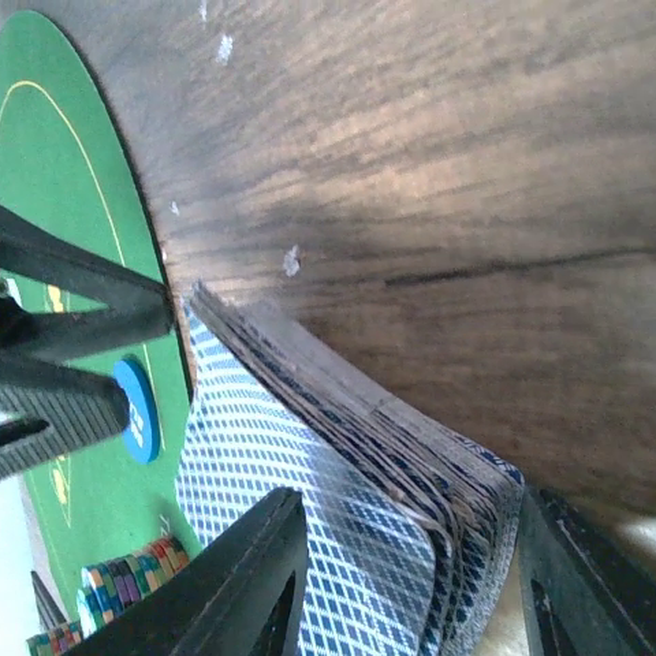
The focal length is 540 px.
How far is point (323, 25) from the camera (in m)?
0.12
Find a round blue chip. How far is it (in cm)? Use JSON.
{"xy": [142, 431], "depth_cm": 23.8}
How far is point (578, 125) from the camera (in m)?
0.08
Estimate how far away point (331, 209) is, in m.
0.13
